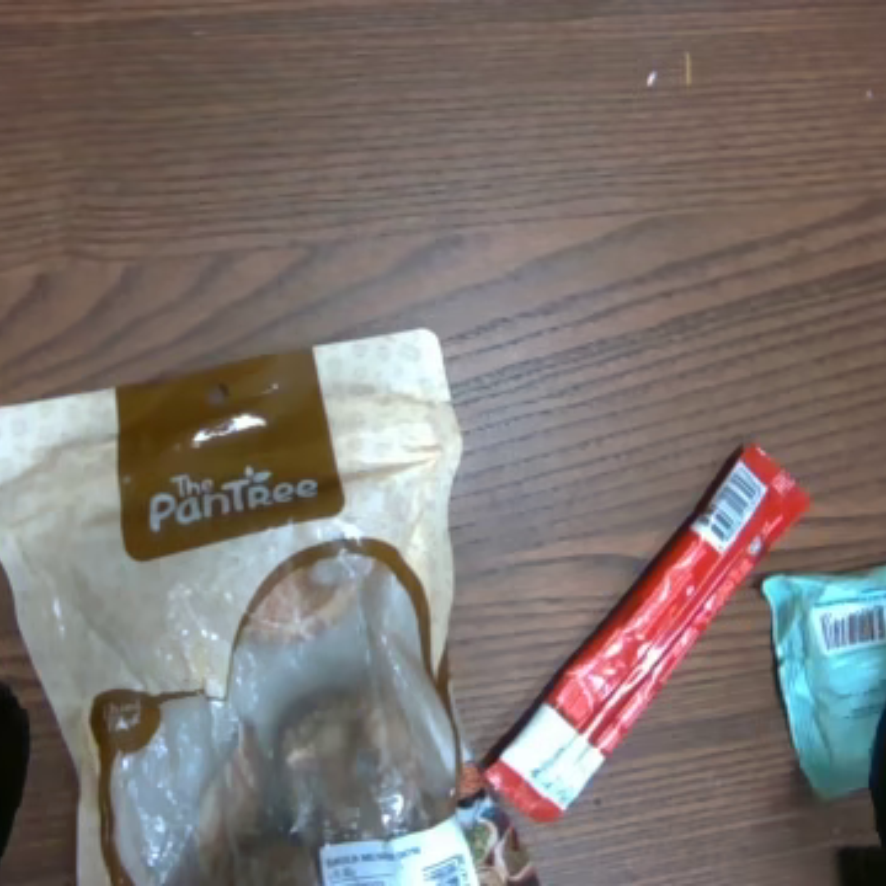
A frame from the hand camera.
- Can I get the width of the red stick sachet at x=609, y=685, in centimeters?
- Something like 3.0 cm.
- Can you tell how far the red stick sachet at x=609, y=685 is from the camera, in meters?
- It's about 0.286 m away.
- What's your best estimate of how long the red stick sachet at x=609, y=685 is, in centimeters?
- It's 15.7 cm long.
